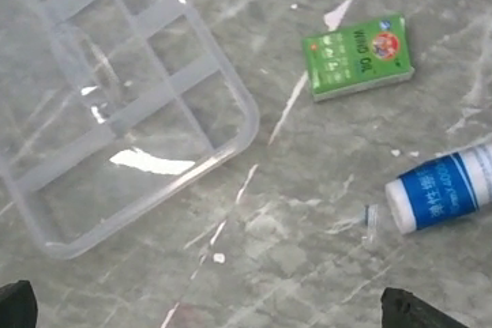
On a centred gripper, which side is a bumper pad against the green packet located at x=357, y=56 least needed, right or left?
left
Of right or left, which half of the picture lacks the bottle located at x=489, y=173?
left
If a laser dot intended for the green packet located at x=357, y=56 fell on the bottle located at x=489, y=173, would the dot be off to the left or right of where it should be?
right
